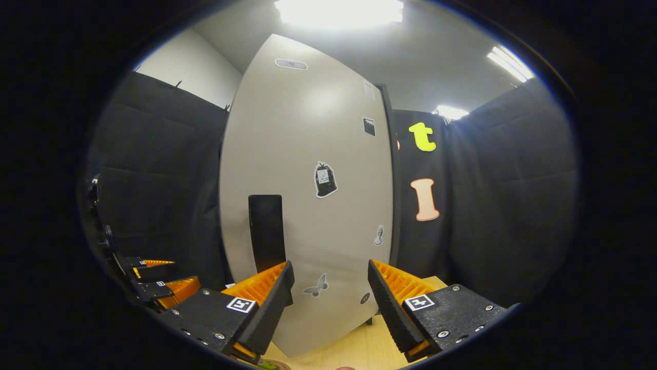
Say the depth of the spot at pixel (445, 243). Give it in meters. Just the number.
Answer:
0.788
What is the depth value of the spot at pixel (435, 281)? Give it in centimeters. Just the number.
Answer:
61.0
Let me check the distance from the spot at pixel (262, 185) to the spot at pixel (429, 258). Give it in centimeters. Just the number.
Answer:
105.2
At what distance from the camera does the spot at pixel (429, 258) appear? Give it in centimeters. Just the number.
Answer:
78.3
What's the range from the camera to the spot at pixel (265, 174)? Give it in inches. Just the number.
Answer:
6.6
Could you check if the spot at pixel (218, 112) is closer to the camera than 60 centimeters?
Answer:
No
